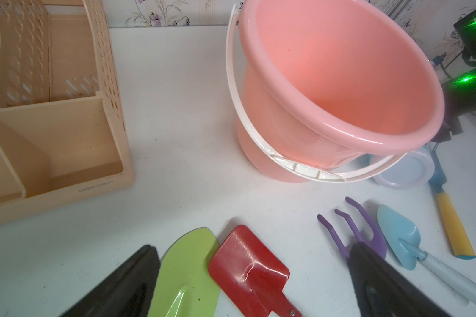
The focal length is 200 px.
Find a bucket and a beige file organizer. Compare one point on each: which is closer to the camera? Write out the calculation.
Bucket: pixel (343, 95), depth ≈ 31.3 cm
Beige file organizer: pixel (51, 152), depth ≈ 23.4 cm
Comparison: 23.4 < 31.3
Closer: beige file organizer
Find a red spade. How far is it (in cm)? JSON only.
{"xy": [250, 273], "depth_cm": 23.8}
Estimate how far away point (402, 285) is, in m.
0.067
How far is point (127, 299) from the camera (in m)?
0.072
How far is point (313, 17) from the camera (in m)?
0.265
